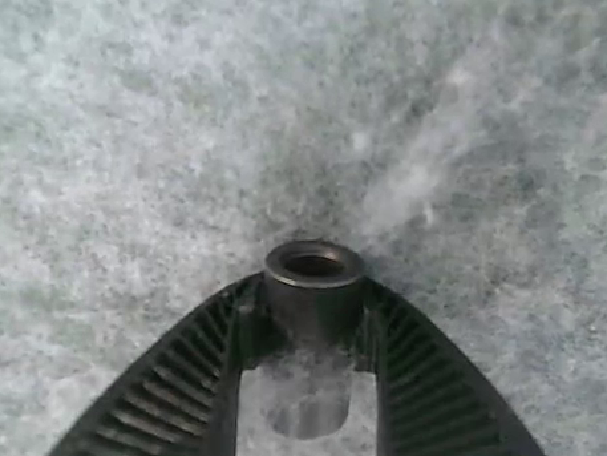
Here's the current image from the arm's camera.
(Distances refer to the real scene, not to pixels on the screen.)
Estimate the distance that separates the spot at <278, 329> and the spot at <344, 371>. Answer in a sentence.
They're about 0.016 m apart.
please estimate depth for the spot at <275, 45>
Tell me briefly.
0.103 m or so.
At what distance from the camera does the spot at <278, 329> appear? Tell me briefly.
Looks like 0.112 m.
From where this photo was taken, how far away is the spot at <508, 238>? Answer in a sentence.
It's roughly 0.112 m from the lens.
Camera distance of the spot at <249, 16>? Tell me briefly.
Looks like 0.101 m.
How far into the scene is the spot at <344, 371>, counting from the camera? Answer in a sentence.
It's about 0.116 m away.
I'd like the distance from the camera to the spot at <585, 317>. Answer in a sentence.
It's 0.118 m away.
